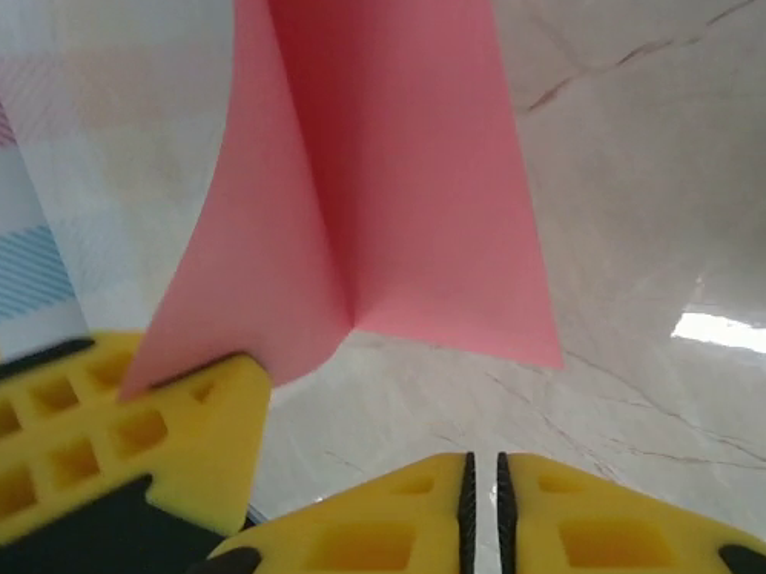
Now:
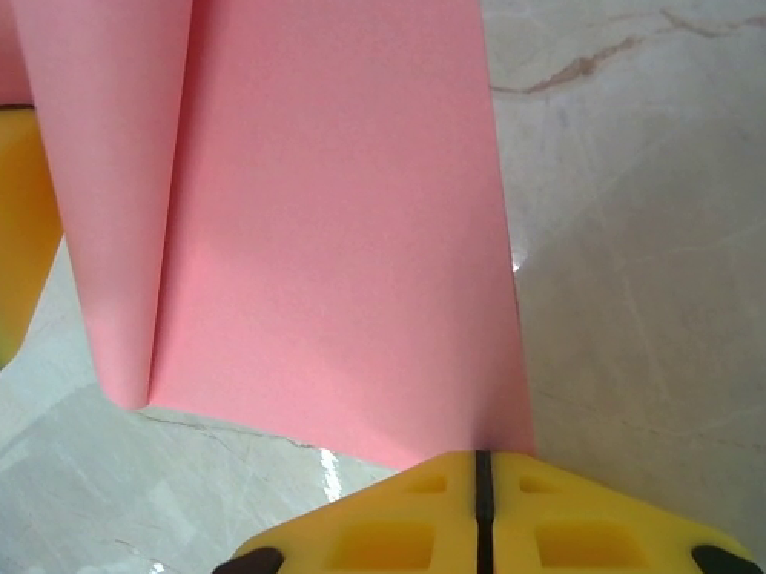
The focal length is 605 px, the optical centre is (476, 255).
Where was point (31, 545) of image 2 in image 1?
[271, 470]
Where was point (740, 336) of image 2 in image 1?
[639, 230]
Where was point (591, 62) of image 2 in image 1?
[553, 92]
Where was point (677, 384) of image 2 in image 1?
[617, 265]
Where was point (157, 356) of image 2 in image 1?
[356, 295]
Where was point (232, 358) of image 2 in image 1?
[397, 289]
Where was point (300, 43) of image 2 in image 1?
[428, 97]
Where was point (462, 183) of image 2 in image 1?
[505, 161]
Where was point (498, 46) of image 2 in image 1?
[513, 89]
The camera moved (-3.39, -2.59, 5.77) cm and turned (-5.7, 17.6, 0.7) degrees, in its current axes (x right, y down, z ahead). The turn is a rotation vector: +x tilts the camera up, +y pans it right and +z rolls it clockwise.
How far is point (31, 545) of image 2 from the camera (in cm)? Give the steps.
Match in image 1: (271, 470)
Lens distortion: small
Without the rotation = (271, 470) rotated by (5.7, -17.6, -0.7) degrees = (46, 438)
Disparity in y = 438 - 545 = -107 px
Pixels from centre = 438 - 255 = 183 px
Depth = (focal length * move down - pixels from centre * move ahead) / disparity = (605 * (-2.59) - 183 * 5.77) / (-107) = (-1566.95 - 1055.91) / (-107) = -2622.86 / (-107) = 24.5 cm
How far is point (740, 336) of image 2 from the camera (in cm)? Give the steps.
Match in image 1: (639, 230)
Lens distortion: small
Without the rotation = (639, 230) rotated by (5.7, -17.6, -0.7) degrees = (449, 170)
Disparity in x = 449 - 740 = -291 px
Pixels from centre = 449 - 476 = -27 px
Depth = (focal length * move right - pixels from centre * move ahead) / disparity = (605 * (-3.39) - (-27) * 5.77) / (-291) = (-2050.95 - (-155.79)) / (-291) = -1895.16 / (-291) = 6.5 cm
